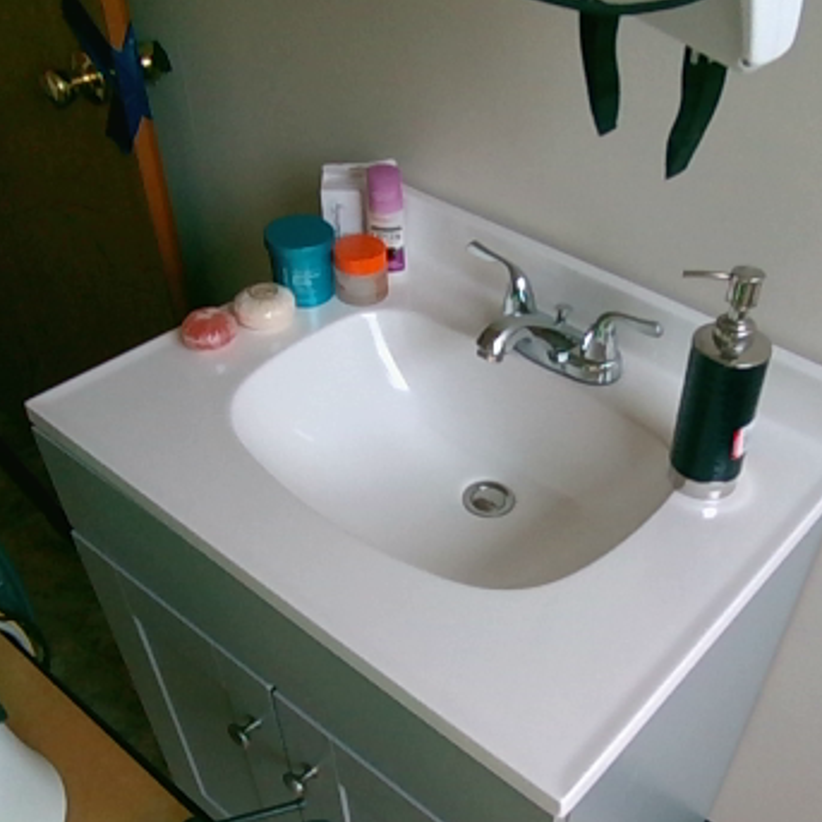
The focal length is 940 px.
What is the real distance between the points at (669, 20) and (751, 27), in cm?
6.8
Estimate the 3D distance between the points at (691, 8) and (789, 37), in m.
0.060
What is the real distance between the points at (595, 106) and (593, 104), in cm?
0.3
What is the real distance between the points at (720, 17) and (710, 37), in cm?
1.3
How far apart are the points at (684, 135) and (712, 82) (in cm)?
3.8
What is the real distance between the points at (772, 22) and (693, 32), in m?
0.054
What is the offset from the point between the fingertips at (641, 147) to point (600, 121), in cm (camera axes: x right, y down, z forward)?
-2.8, -2.4, 1.1
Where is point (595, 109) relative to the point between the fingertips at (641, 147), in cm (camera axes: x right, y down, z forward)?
-3.2, -2.8, 0.3
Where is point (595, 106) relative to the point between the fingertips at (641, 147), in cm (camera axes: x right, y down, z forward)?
-3.2, -3.0, 0.1
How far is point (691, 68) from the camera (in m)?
0.578
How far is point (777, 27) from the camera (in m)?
0.521
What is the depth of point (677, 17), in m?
0.558
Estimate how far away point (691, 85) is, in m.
0.585
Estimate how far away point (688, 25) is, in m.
0.553
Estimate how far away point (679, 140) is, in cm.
61.8
